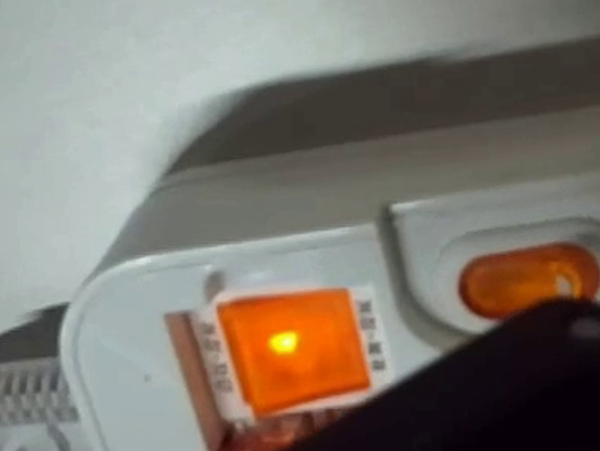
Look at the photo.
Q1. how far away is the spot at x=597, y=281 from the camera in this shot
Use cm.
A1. Somewhere near 16.5 cm.

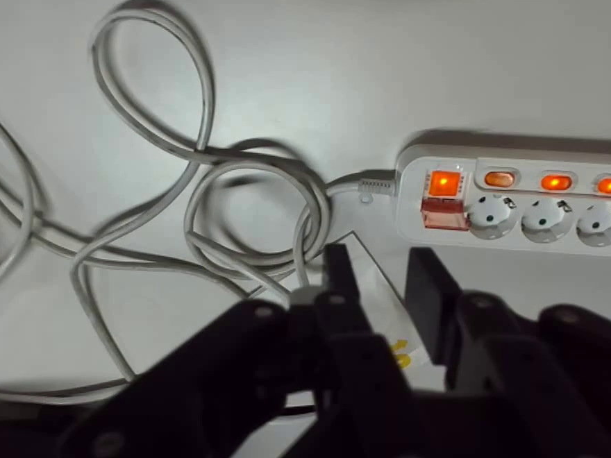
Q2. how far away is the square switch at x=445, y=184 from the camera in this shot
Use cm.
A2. Somewhere near 40.3 cm.

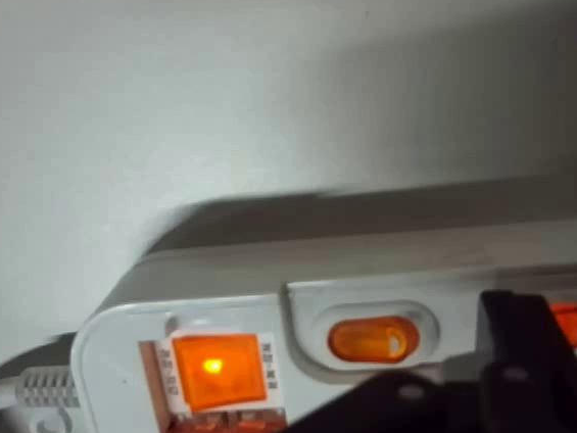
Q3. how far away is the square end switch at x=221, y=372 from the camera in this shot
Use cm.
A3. Somewhere near 18.7 cm.

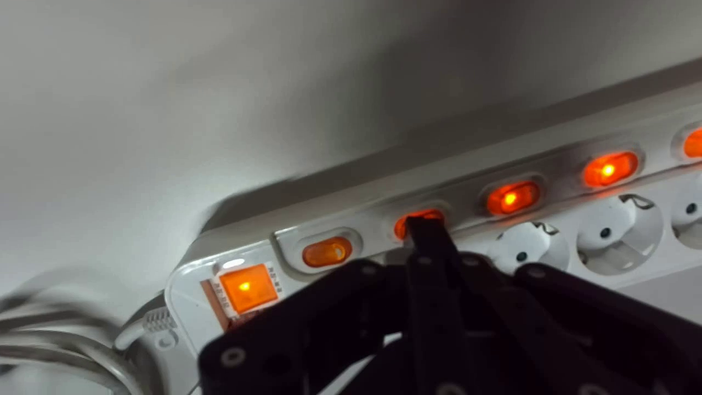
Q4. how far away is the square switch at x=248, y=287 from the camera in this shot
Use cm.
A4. Somewhere near 17.6 cm.

